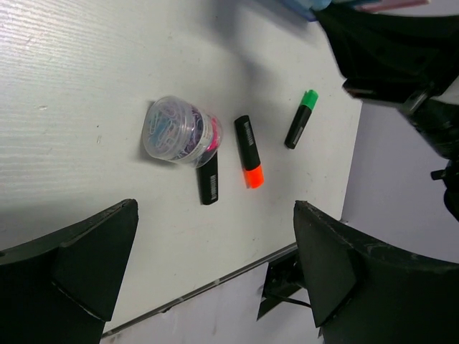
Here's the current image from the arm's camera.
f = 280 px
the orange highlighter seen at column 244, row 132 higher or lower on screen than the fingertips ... Higher.
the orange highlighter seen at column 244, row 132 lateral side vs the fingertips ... Right.
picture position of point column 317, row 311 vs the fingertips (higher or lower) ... Lower.
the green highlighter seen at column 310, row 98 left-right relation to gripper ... Right.
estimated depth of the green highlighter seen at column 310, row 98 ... 47 centimeters.
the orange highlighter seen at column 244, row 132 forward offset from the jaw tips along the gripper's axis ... 20 centimeters.
